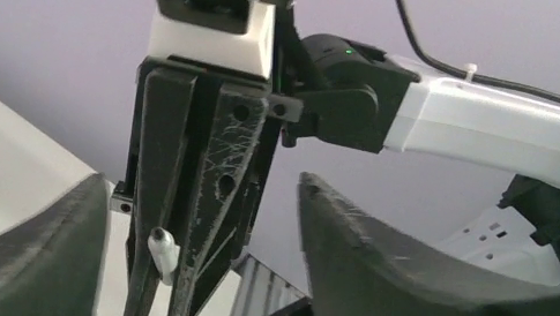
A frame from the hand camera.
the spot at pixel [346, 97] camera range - 0.300 m.
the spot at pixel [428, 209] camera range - 0.761 m.
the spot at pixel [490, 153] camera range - 0.368 m.
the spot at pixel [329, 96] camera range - 0.297 m.
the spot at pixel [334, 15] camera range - 0.682 m.
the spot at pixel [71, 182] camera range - 0.650 m.
